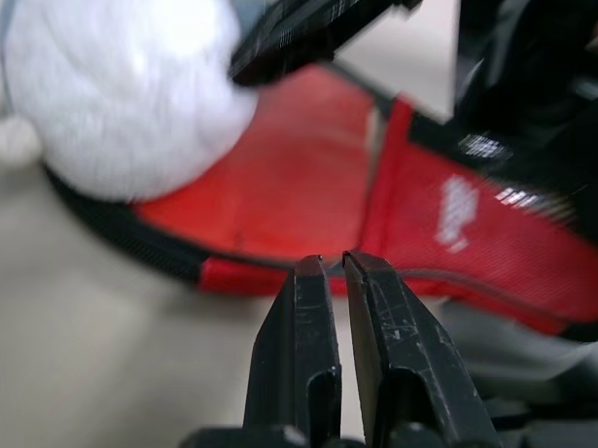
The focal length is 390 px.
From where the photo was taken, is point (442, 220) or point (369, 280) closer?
point (369, 280)

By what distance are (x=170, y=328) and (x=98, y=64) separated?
86mm

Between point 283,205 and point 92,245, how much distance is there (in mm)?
72

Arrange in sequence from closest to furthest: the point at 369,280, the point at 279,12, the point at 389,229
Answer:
the point at 369,280 < the point at 279,12 < the point at 389,229

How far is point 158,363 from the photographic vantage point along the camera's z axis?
0.124 metres

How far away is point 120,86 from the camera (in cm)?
10.7

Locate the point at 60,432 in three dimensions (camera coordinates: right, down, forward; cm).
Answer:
(-6.8, 6.0, 10.7)

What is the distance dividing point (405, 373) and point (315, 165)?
12.2 cm

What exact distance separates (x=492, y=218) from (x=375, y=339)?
5.34 inches

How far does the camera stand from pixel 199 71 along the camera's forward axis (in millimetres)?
115

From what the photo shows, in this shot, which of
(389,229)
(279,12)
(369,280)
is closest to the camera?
(369,280)

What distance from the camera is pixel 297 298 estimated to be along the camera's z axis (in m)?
0.072

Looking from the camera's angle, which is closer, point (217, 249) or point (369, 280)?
point (369, 280)

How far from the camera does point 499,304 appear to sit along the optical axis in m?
0.153

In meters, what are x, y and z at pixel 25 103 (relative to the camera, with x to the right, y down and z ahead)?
(-0.079, -0.035, 0.108)

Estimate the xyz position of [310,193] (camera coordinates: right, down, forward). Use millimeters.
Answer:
(5, -13, 160)

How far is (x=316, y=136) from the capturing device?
0.591 ft

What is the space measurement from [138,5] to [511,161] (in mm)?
189

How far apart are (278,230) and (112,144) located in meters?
0.064

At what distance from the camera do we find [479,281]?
152mm

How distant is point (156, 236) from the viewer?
129mm

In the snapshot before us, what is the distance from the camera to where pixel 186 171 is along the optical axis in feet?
0.429

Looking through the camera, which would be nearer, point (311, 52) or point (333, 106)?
point (311, 52)
